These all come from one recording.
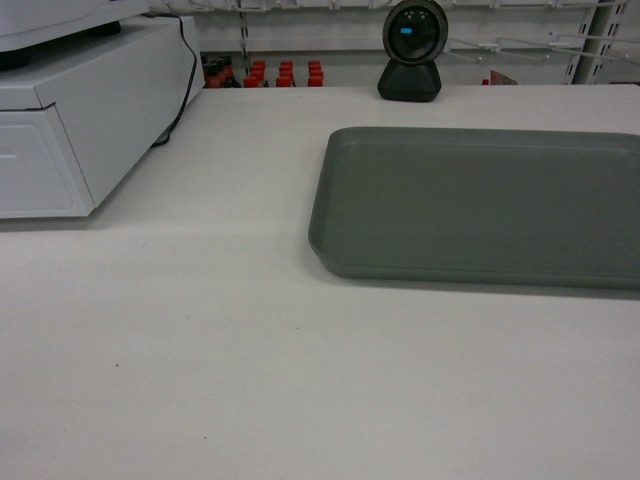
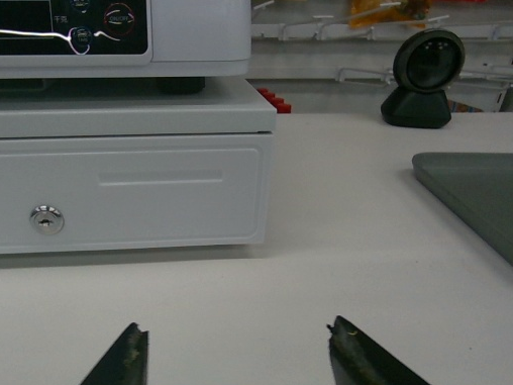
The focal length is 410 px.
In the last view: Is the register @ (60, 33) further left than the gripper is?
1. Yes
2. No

1

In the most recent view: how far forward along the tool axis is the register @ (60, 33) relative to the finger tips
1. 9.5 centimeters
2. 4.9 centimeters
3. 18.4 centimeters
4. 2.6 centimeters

3

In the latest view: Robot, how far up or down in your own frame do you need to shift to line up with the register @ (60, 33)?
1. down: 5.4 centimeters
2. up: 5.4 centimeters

2

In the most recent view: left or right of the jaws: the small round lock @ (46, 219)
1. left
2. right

1

